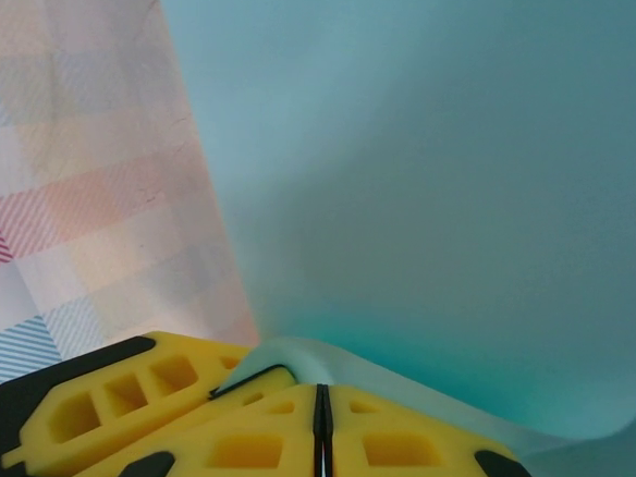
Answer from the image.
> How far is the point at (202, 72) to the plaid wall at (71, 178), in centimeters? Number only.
14.9
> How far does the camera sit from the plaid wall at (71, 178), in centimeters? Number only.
21.4
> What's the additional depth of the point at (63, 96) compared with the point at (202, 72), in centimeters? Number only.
7.6
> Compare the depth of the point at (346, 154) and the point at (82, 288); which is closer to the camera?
point at (346, 154)
